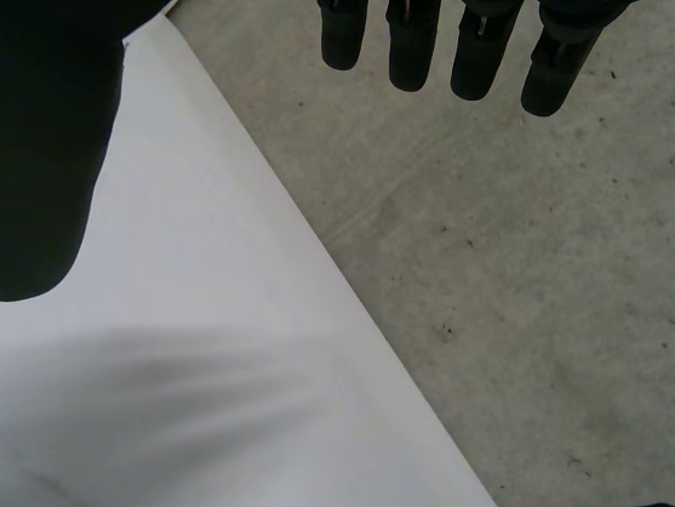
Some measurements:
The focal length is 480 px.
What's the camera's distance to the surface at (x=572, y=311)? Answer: The camera is 22.6 inches from the surface at (x=572, y=311).
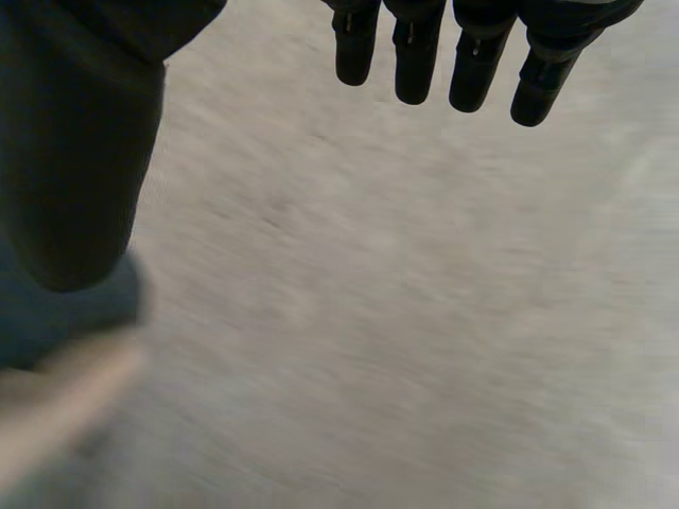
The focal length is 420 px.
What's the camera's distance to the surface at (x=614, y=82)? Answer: The camera is 26.7 inches from the surface at (x=614, y=82).
